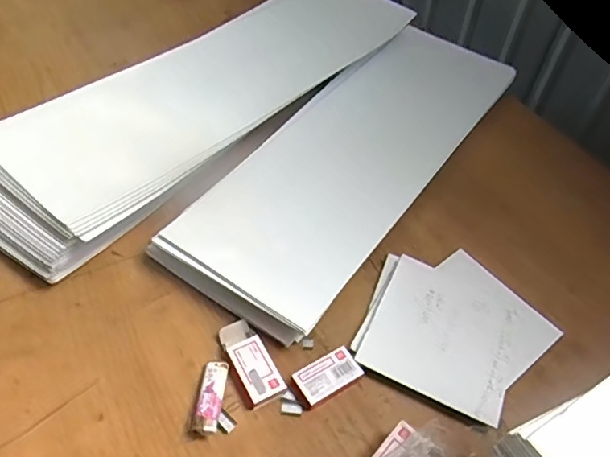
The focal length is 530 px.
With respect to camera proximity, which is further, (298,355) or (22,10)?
(22,10)

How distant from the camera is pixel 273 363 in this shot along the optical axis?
555 millimetres

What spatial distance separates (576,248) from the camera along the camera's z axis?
728 mm

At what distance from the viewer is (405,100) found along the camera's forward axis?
2.808ft

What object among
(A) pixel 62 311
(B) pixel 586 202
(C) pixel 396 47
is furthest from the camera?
(C) pixel 396 47

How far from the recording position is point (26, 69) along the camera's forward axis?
0.855 metres

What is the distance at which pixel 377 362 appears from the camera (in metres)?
0.570

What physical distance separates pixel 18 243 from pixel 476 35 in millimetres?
978

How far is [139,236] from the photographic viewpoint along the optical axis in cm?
66.6

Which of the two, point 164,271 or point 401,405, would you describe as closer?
point 401,405

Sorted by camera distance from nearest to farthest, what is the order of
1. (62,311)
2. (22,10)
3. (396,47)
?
(62,311)
(396,47)
(22,10)

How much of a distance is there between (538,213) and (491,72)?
10.31 inches

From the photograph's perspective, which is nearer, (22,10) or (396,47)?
(396,47)

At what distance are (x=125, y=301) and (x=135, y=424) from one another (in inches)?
5.64

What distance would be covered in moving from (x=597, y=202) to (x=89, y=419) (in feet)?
2.478

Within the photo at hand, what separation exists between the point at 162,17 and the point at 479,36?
65.7cm

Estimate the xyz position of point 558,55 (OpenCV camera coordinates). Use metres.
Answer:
(0.488, -0.333, 1.017)

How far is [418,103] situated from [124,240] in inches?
19.90

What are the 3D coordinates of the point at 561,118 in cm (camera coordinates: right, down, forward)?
(51.0, -21.9, 104.9)

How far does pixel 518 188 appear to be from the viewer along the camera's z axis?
0.798 m

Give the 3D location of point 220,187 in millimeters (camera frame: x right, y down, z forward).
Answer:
(-111, -53, 689)

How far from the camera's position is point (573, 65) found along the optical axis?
100.2cm

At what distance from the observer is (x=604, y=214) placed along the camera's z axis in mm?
790
